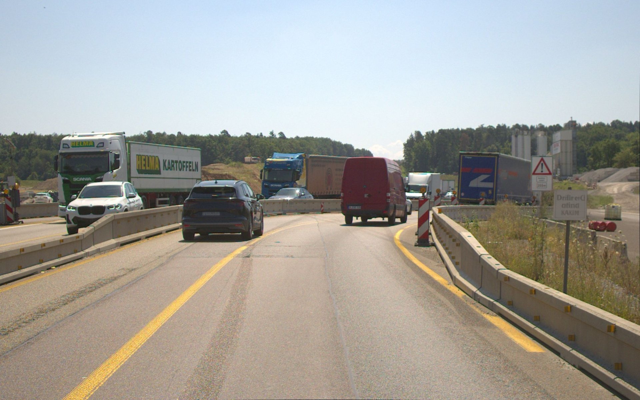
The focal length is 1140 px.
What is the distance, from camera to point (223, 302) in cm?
1435

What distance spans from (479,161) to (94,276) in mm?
56415

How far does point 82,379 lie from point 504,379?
10.8 feet

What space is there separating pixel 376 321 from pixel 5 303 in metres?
4.97

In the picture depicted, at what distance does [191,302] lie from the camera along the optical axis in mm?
14230

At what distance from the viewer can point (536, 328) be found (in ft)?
38.0

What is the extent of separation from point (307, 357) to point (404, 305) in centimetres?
465

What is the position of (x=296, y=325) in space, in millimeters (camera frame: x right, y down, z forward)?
(-225, 1363, 12079)

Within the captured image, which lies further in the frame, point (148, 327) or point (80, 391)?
point (148, 327)

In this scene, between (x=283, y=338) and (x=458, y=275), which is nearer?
(x=283, y=338)

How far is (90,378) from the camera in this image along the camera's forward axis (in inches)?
347

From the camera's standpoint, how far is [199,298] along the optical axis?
14.8 meters

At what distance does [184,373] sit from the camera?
29.3ft

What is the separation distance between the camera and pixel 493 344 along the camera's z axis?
432 inches

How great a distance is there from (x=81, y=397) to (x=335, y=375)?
208 centimetres

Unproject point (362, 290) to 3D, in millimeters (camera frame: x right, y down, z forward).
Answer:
(633, 1327, 16205)

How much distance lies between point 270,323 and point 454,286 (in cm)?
554

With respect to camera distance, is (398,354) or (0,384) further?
(398,354)

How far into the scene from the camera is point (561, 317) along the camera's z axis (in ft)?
35.7

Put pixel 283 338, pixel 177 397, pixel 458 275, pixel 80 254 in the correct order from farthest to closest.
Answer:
pixel 80 254
pixel 458 275
pixel 283 338
pixel 177 397

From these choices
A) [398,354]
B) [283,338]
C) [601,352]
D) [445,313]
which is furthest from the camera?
[445,313]

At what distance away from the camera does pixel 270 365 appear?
9405 mm

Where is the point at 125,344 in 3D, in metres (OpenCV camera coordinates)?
(-1.79, 1.38, 10.64)
